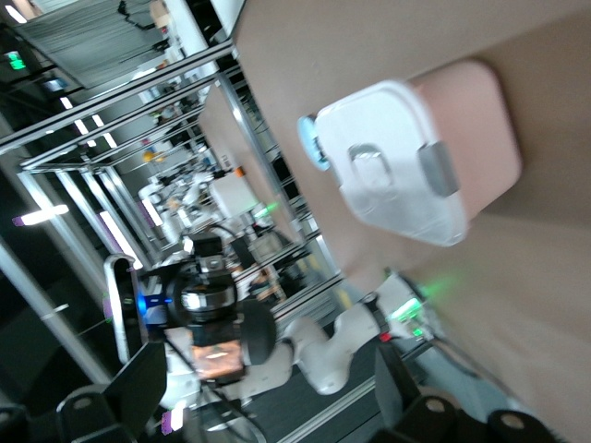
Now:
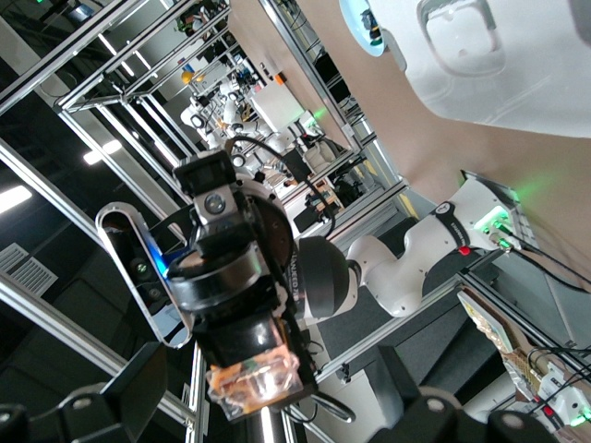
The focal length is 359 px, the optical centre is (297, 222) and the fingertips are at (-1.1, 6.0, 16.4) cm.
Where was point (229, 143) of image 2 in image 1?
[207, 228]
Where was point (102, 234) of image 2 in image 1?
[109, 274]
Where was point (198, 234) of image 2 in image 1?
[200, 276]
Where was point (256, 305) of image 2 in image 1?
[226, 315]
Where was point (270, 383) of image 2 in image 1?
[224, 363]
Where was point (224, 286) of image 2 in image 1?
[213, 302]
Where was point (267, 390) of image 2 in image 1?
[221, 366]
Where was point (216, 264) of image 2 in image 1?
[212, 290]
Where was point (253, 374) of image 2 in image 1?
[216, 355]
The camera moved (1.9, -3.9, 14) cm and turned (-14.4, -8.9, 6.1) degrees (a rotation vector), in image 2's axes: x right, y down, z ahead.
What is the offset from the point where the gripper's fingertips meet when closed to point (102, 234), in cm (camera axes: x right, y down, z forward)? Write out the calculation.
Same point in image 1: (109, 274)
Lens distortion: small
With the camera's turn undone = (109, 274) rotated by (14.4, 8.9, -6.1) degrees = (178, 198)
Shift in x = 178 - 102 = 76 px
Pixels from centre = 178 - 297 = -119 px
Depth = (focal length * move right - pixels from centre * move ahead) / shift = (359 * 1.9 - (-119) * 14) / 76 = (682.1 - (-1666)) / 76 = 2348.1 / 76 = 30.9 cm
Right of the camera = (x - centre x) * depth / focal length = (102 - 297) * 30.9 / 359 = -16.8 cm
Down from the camera = (y - centre y) * depth / focal length = (234 - 222) * 30.9 / 359 = 1.0 cm
Offset = (right, down, depth) - fingertips = (-16.8, 1.0, 30.9) - (-1.1, 6.0, 16.4) = (-15.7, -5.0, 14.5) cm
Would the fingertips close on that exact spot? no
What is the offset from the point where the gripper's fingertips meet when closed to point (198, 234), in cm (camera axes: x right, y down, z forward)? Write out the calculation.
Same point in image 1: (200, 276)
Lens distortion: small
With the camera's turn undone = (200, 276) rotated by (14.4, 8.9, -6.1) degrees = (260, 192)
Shift in x = 260 - 198 = 62 px
Pixels from centre = 260 - 297 = -37 px
Depth = (focal length * move right - pixels from centre * move ahead) / shift = (359 * 1.9 - (-37) * 14) / 62 = (682.1 - (-518)) / 62 = 1200.1 / 62 = 19.4 cm
Right of the camera = (x - centre x) * depth / focal length = (198 - 297) * 19.4 / 359 = -5.3 cm
Down from the camera = (y - centre y) * depth / focal length = (234 - 222) * 19.4 / 359 = 0.6 cm
Offset = (right, down, depth) - fingertips = (-5.3, 0.6, 19.4) - (-1.1, 6.0, 16.4) = (-4.2, -5.4, 3.0) cm
Would the fingertips close on that exact spot? no
